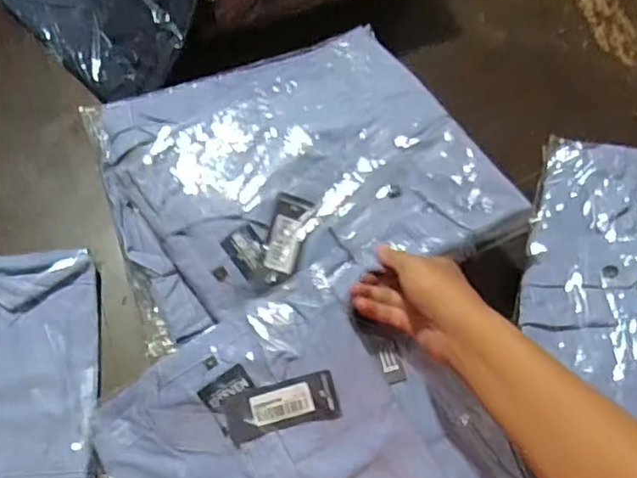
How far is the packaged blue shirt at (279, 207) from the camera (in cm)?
61.3
